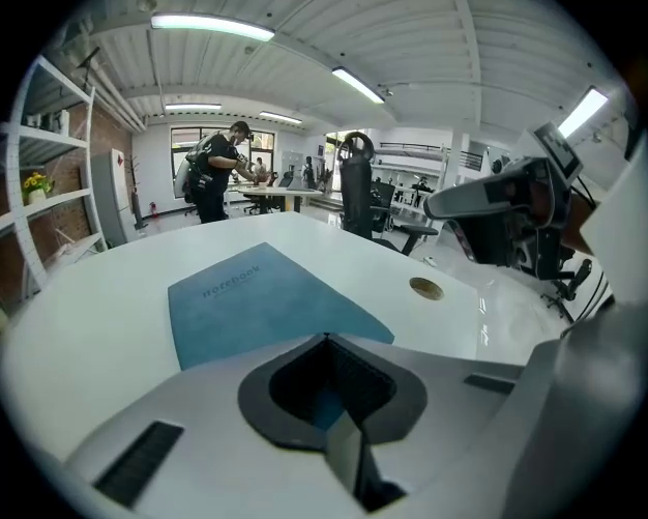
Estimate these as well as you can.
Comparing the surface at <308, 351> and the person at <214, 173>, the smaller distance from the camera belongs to the surface at <308, 351>.
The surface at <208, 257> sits 23.7 centimetres from the camera.
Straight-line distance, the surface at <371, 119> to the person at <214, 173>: 405.6 centimetres.
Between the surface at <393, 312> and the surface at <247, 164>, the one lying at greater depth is the surface at <247, 164>.
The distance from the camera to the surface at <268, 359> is 7.8 centimetres.
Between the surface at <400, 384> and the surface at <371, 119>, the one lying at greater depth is the surface at <371, 119>.
